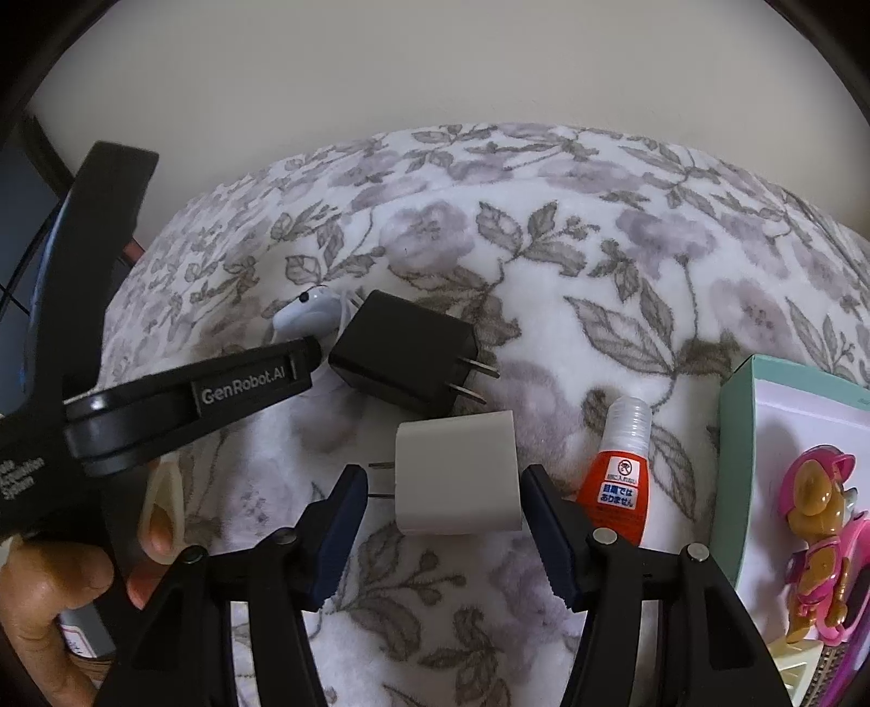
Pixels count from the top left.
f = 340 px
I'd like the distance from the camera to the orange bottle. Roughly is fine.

roughly 10 centimetres

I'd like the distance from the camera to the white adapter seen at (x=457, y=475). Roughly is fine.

roughly 11 centimetres

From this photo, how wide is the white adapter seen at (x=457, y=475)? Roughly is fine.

roughly 4 centimetres

